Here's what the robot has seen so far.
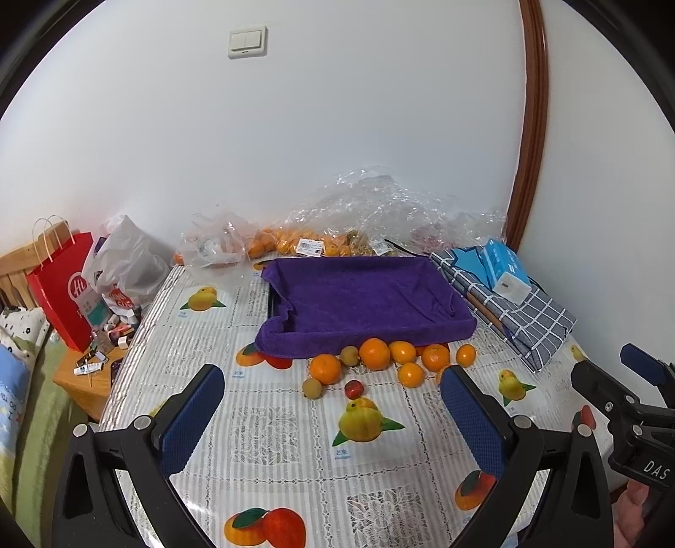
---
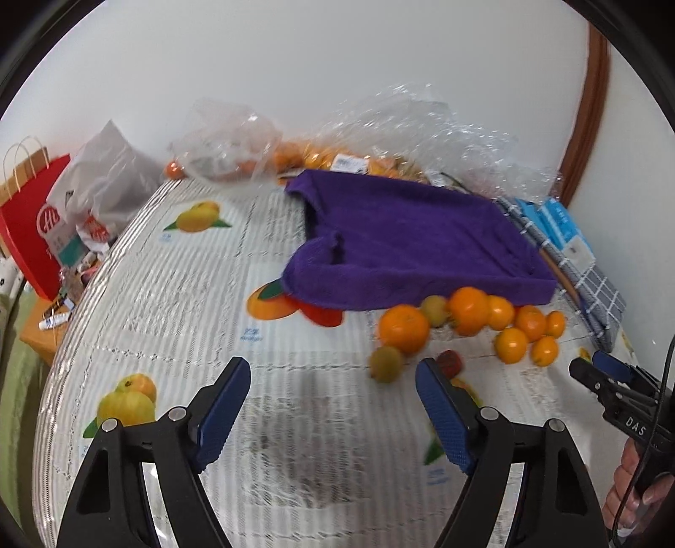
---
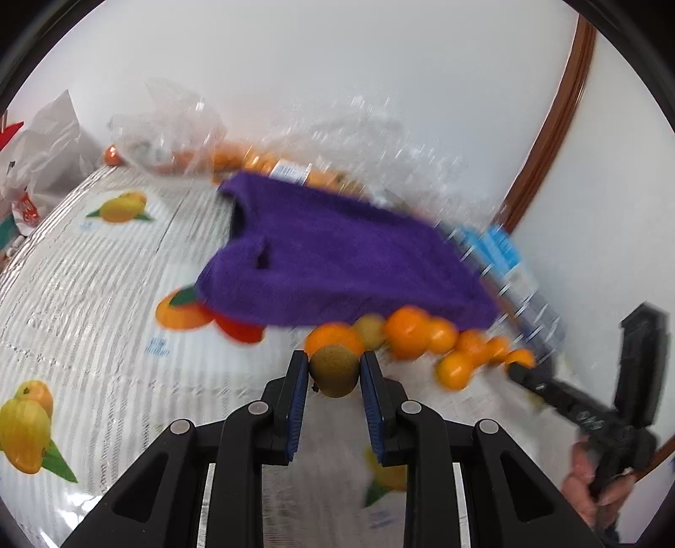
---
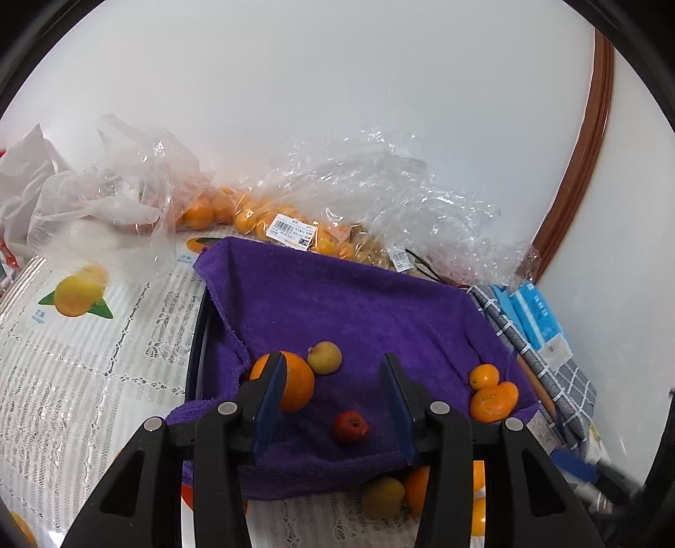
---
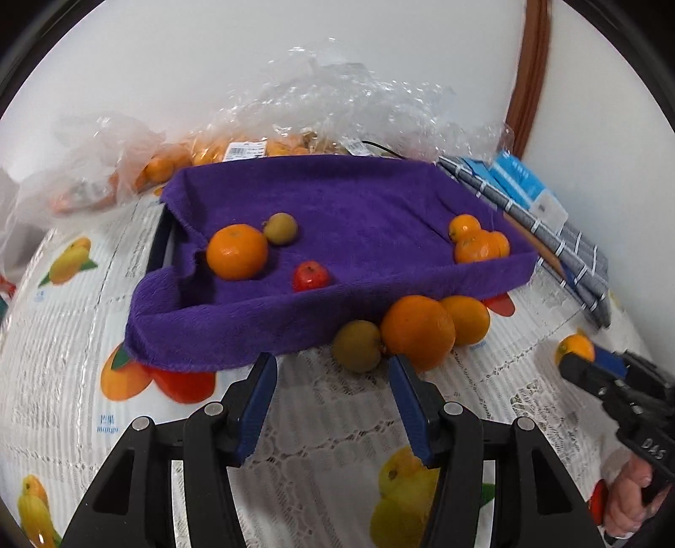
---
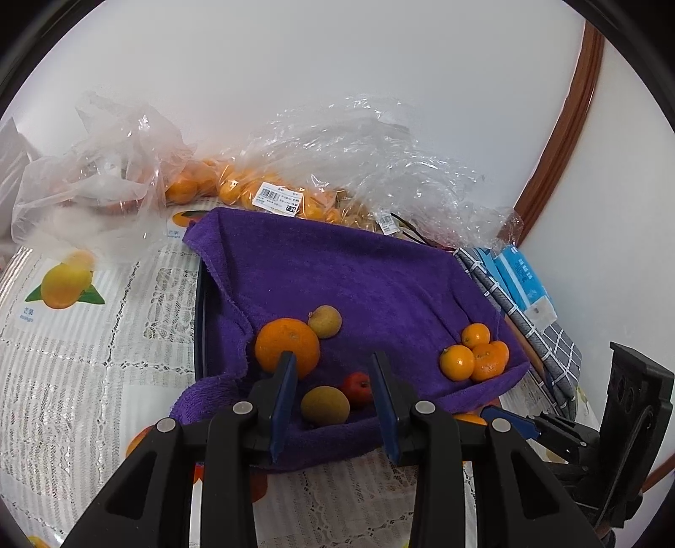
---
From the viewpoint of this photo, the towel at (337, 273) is 0.271 m away.
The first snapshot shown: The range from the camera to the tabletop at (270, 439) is 0.254 m.
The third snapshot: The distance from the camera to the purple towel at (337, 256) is 0.289 m.
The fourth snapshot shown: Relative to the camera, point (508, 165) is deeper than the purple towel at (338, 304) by 0.150 m.
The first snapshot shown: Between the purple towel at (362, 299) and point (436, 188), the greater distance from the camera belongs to point (436, 188).
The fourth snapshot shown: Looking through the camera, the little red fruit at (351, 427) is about 0.146 m away.
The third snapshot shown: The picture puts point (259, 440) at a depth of 0.068 m.
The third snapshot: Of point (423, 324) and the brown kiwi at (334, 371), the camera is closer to the brown kiwi at (334, 371).
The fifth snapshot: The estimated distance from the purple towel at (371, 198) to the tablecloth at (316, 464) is 0.261 m.
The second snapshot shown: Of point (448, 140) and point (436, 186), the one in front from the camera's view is point (436, 186).
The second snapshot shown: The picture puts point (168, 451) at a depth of 0.052 m.
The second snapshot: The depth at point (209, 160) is 0.273 m.
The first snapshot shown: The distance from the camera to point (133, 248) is 0.470 m.
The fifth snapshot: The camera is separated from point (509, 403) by 0.132 m.
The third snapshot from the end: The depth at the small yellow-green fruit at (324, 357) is 0.184 m.
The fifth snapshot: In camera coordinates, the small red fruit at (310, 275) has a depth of 0.155 m.
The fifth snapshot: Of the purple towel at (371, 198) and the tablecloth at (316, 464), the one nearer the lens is the tablecloth.
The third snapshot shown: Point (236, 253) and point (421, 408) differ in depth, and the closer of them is point (421, 408).
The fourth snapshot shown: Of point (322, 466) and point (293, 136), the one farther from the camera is point (293, 136).
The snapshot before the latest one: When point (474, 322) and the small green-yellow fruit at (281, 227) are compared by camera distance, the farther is the small green-yellow fruit at (281, 227).
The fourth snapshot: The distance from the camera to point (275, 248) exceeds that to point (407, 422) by 0.181 m.
